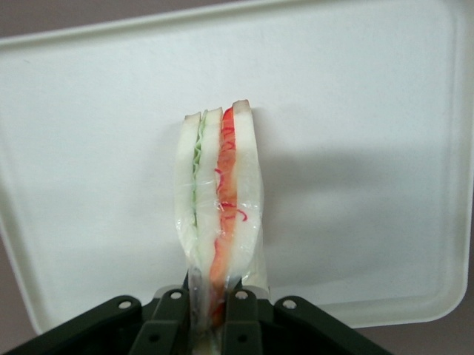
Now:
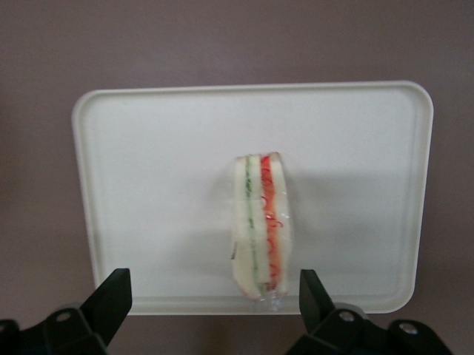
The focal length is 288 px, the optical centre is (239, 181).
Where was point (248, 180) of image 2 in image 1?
[197, 148]
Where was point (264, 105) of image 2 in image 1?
[223, 40]
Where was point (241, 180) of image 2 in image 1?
[188, 150]
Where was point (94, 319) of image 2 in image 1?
on the gripper
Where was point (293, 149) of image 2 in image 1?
[273, 102]
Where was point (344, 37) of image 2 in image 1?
out of view
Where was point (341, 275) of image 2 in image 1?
[359, 274]
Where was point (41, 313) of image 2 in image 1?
out of view
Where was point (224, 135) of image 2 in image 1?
[172, 92]
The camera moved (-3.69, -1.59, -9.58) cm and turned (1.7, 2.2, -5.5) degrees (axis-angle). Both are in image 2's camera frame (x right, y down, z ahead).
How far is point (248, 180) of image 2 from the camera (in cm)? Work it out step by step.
Same point in image 1: (197, 148)
Lens distortion: small
Without the rotation = (197, 148) rotated by (-1.7, -2.2, 5.5) degrees = (189, 152)
Disparity in x = 189 - 248 = -59 px
Pixels from centre = 189 - 239 = -50 px
Depth = (focal length × move right - pixels from centre × move ahead) / disparity = (288 × (-3.69) - (-50) × (-9.58)) / (-59) = (-1062.72 - 479) / (-59) = -1541.72 / (-59) = 26.1 cm
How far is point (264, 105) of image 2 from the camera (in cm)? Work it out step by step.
Same point in image 1: (223, 40)
Lens distortion: small
Without the rotation = (223, 40) rotated by (-1.7, -2.2, 5.5) degrees = (225, 49)
Disparity in y = 49 - 105 = -56 px
Pixels from centre = 49 - 181 = -132 px
Depth = (focal length × move down - pixels from centre × move ahead) / disparity = (288 × (-1.59) - (-132) × (-9.58)) / (-56) = (-457.92 - 1264.56) / (-56) = -1722.48 / (-56) = 30.8 cm
